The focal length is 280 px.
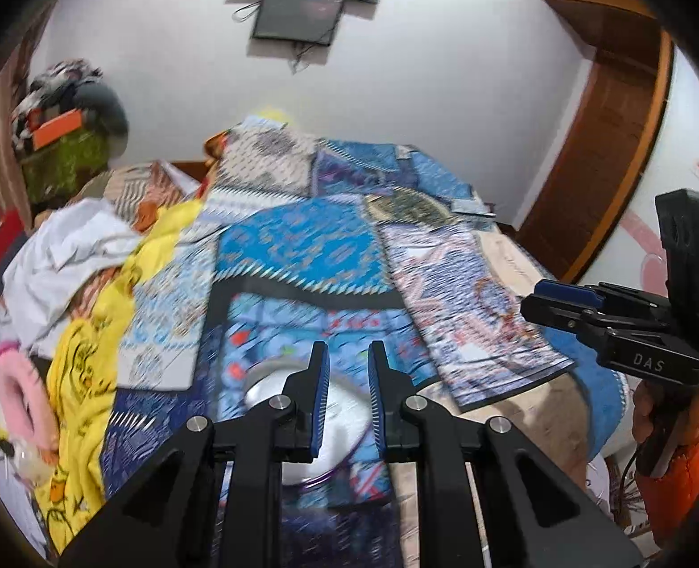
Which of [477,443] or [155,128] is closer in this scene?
[477,443]

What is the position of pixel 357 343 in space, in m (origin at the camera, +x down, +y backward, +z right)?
(0.059, -0.267, 0.008)

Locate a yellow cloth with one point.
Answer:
[83, 364]

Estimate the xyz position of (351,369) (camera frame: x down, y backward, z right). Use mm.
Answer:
(77, -242, 2)

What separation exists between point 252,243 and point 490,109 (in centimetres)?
185.2

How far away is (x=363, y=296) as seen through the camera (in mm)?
321

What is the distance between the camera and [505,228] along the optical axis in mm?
2158

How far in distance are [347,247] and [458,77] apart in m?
1.586

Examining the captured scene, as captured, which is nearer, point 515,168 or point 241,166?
point 241,166

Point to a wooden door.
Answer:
[609, 150]

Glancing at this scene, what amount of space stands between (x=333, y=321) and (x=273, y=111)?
1.387m

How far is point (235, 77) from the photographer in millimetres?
1013

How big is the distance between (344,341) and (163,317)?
199 mm

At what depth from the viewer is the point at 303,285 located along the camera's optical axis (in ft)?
1.000

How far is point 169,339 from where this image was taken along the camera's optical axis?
0.781ft

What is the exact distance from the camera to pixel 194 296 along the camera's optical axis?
0.874 ft

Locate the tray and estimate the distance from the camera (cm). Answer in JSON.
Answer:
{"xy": [261, 391], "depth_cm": 19.3}

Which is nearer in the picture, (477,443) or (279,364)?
(477,443)

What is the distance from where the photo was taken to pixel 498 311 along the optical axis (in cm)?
28.8

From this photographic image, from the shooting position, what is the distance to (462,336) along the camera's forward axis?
253 millimetres
